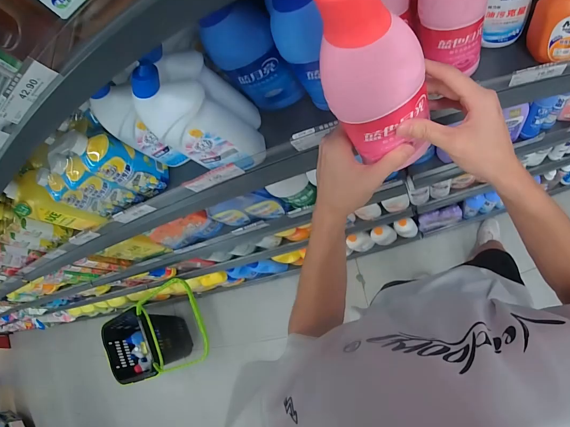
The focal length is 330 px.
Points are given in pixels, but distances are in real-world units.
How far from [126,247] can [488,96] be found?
2.952ft

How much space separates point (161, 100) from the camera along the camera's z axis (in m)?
0.326

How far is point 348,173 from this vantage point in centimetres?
33.1

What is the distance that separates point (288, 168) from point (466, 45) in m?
0.330

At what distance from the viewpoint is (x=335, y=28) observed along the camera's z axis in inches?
7.21

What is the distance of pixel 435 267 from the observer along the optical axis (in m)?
1.324

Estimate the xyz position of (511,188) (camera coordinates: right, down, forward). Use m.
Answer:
(0.214, -0.024, 0.258)

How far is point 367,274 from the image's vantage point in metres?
1.516

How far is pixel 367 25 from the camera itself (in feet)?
0.562

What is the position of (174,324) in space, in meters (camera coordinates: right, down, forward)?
(-0.753, 0.711, 1.996)

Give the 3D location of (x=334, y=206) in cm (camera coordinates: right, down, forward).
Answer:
(5.4, -0.8, 35.2)

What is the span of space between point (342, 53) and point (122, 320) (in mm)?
2001

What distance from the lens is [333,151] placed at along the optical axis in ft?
1.078

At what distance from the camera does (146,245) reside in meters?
0.873

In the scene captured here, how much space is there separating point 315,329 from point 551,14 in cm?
54.4

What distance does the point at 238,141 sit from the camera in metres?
0.444
